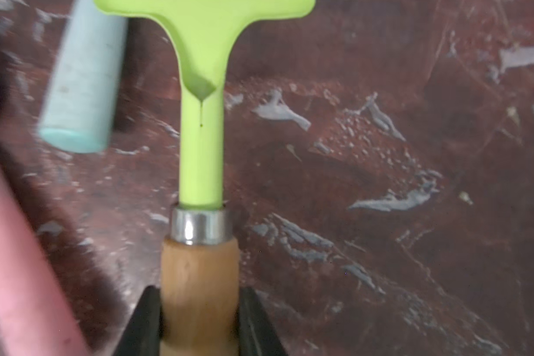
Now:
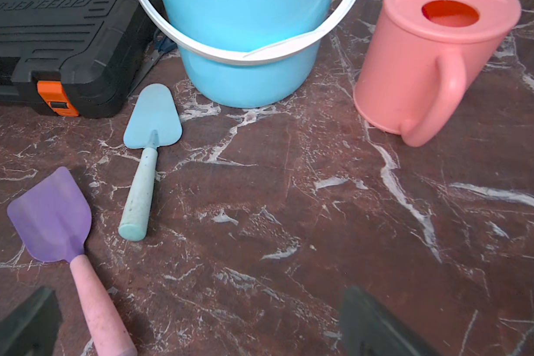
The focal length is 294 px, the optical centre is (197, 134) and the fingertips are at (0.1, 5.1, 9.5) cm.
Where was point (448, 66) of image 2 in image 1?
out of view
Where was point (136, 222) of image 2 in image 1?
[77, 125]
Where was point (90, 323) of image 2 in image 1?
out of view
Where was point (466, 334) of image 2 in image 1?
out of view
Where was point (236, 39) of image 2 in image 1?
out of view
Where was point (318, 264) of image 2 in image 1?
[470, 234]
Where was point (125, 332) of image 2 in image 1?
[70, 339]
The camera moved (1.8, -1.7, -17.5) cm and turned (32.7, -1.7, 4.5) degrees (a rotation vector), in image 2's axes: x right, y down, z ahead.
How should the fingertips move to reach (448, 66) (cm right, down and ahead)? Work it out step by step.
Match in image 1: out of view, so can't triangulate
Depth ≈ 22.9 cm
Right of the camera ≈ 19.6 cm
Down from the camera ≈ -4.9 cm
From the fingertips = (right, down, depth) - fingertips = (19.6, -4.9, 22.9) - (0.1, 5.1, 9.5) = (19.5, -10.0, 13.4) cm
Between the fingers? no
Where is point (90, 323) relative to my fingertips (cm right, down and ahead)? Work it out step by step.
Match in image 1: out of view, so can't triangulate
Depth ≈ 23.6 cm
Right of the camera ≈ -8.6 cm
Down from the camera ≈ 14.2 cm
From the fingertips = (right, down, depth) - fingertips = (-8.6, 14.2, 23.6) - (0.1, 5.1, 9.5) = (-8.7, 9.1, 14.1) cm
Between the fingers? no
